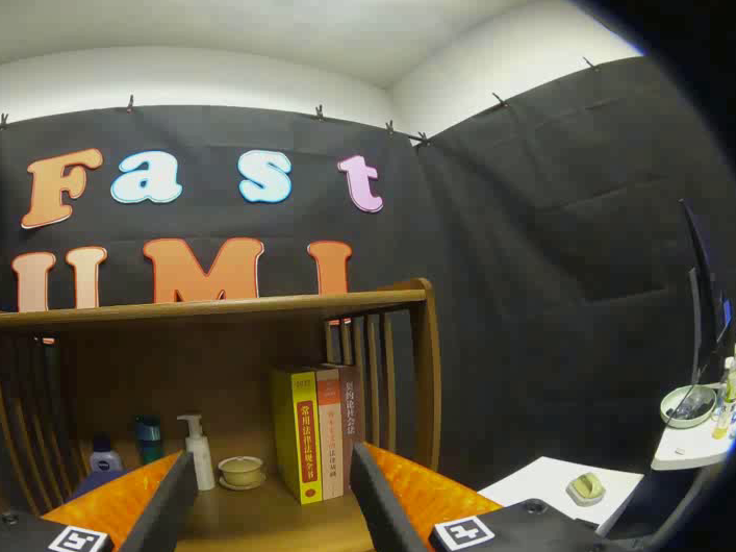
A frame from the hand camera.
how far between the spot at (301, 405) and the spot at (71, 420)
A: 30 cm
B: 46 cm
B
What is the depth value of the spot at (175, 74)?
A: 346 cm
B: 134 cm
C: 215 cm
B
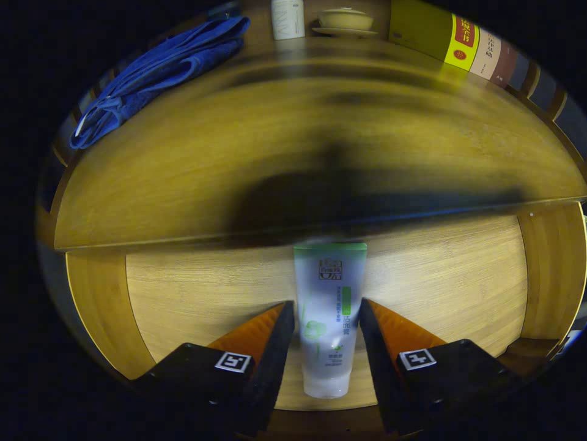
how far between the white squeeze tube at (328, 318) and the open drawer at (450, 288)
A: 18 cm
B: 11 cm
B
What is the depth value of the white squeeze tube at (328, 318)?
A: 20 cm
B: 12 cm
B
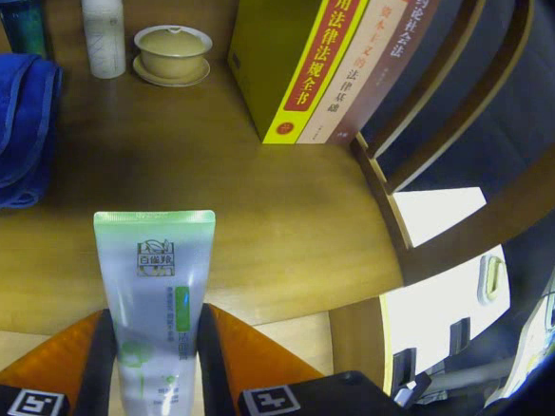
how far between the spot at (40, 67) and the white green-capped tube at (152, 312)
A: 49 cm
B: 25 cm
B
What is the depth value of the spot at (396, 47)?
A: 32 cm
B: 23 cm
B
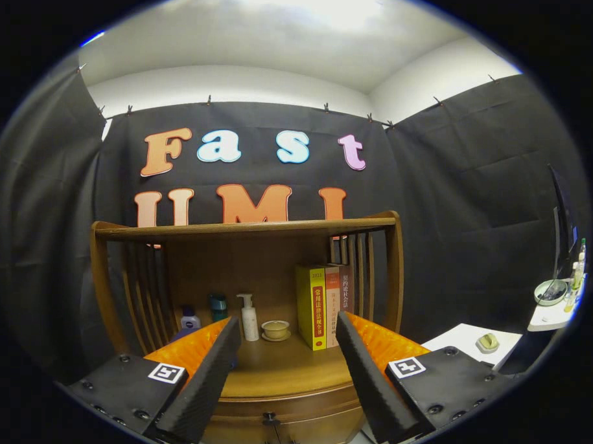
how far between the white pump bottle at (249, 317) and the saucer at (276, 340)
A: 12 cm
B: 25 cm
A
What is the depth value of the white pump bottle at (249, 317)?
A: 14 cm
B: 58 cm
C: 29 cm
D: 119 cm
B
